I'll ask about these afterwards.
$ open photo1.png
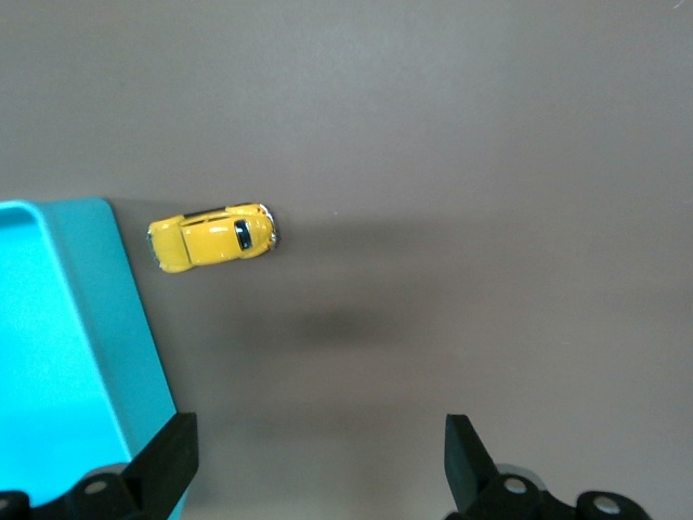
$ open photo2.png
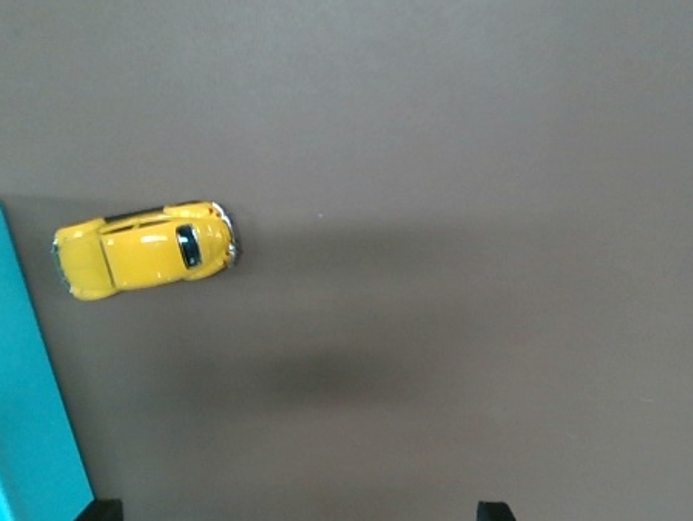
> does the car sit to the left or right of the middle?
left
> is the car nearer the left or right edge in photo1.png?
left
